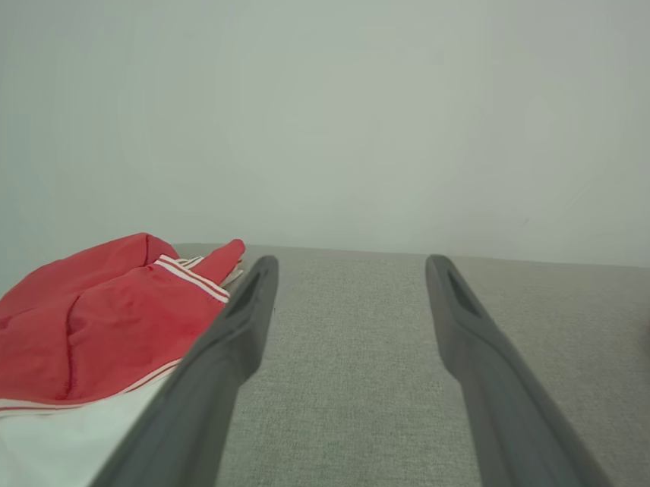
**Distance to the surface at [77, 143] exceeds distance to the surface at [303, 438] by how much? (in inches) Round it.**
17 in

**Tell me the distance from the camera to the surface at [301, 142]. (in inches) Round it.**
24 in

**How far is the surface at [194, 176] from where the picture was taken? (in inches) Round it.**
25 in

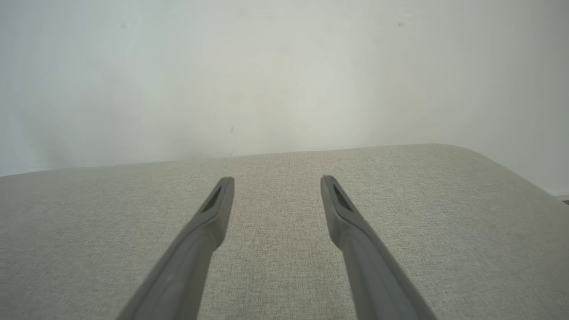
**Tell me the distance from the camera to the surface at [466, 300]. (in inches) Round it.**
6 in

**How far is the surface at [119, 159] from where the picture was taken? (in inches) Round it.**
23 in

